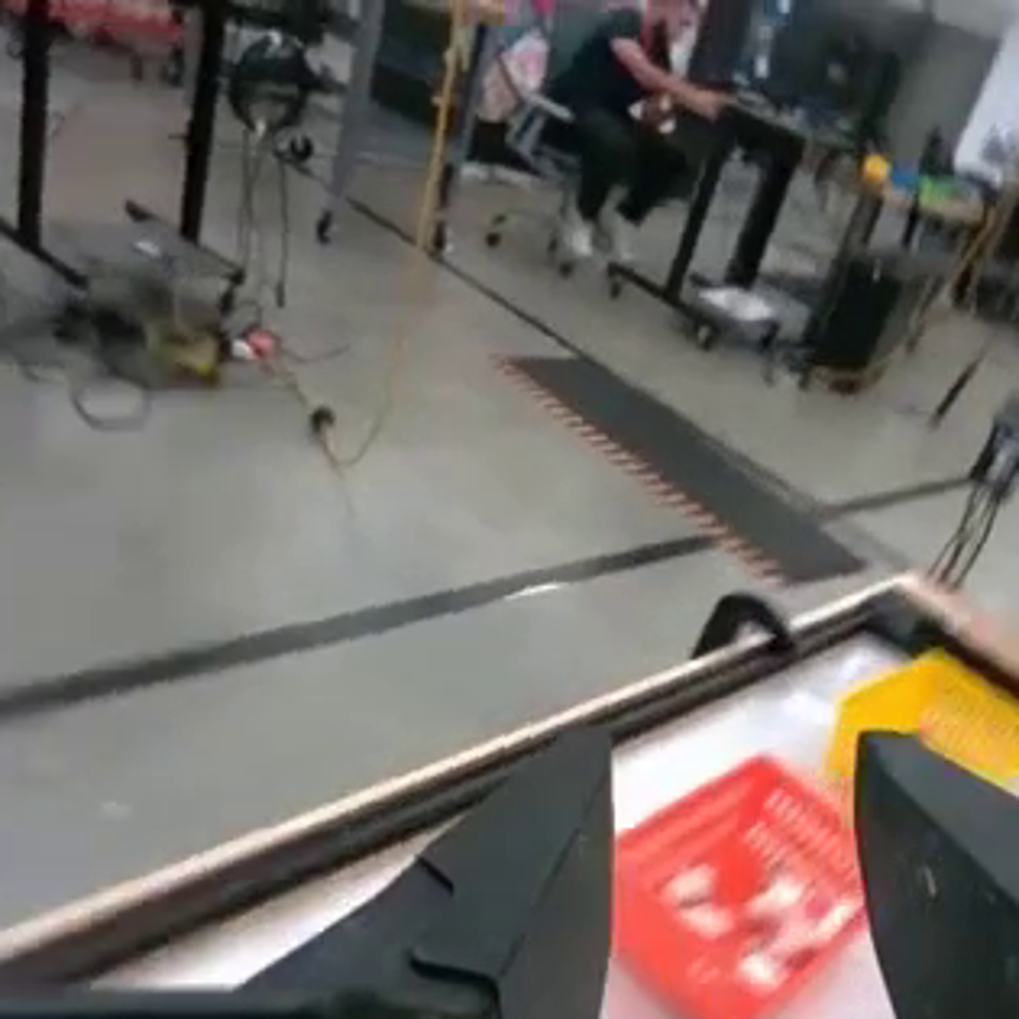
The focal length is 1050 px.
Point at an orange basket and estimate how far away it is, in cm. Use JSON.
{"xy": [752, 836], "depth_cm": 62.4}
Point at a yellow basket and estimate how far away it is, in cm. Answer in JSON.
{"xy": [933, 700], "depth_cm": 80.6}
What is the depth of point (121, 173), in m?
3.673
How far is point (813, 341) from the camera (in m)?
4.689
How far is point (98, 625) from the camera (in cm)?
190.7
